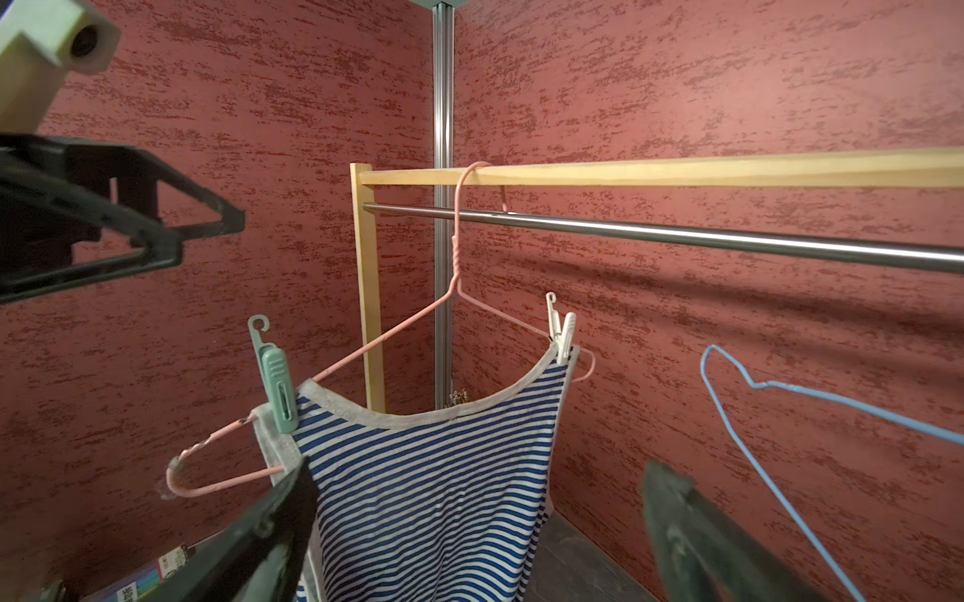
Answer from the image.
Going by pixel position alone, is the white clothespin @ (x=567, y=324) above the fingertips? Yes.
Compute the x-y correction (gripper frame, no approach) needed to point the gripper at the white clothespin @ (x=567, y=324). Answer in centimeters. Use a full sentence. Aligning the claw with the white clothespin @ (x=567, y=324) in the gripper frame takes 9.7cm right and 10.4cm down.
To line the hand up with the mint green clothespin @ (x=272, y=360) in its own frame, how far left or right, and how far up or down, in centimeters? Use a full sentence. The in-plane displacement from the gripper axis to the mint green clothespin @ (x=272, y=360) amounts to 13.2cm left and 4.4cm down.
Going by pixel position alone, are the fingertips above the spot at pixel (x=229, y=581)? Yes.
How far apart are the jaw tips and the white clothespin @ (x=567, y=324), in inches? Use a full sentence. Distance from the claw tips to the white clothespin @ (x=567, y=324) is estimated at 11.5in.
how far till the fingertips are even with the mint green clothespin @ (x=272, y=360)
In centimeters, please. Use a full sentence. The mint green clothespin @ (x=272, y=360) lies ahead of the gripper tips, along the gripper axis, by 11.3cm.
